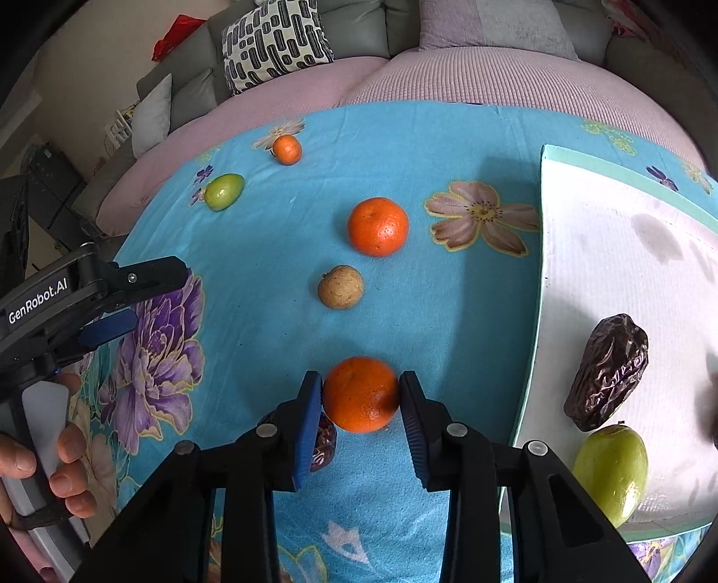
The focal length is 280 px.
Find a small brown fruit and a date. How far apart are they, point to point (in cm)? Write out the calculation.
Small brown fruit: pixel (340, 286), depth ≈ 15.1 cm
Date: pixel (324, 441), depth ≈ 11.7 cm
Offset in the image plane ≈ 7.4 cm
Depth offset = 15.1 - 11.7 = 3.4 cm
Distance = √(offset in the image plane² + depth offset²) = √(7.4² + 3.4²) = 8.1 cm
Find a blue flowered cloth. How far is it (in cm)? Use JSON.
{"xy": [278, 251], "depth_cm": 20.8}
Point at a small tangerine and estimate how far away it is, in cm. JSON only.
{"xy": [287, 149], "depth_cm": 25.7}
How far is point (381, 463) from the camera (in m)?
0.118
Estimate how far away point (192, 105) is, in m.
0.851
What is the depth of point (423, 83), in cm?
31.2
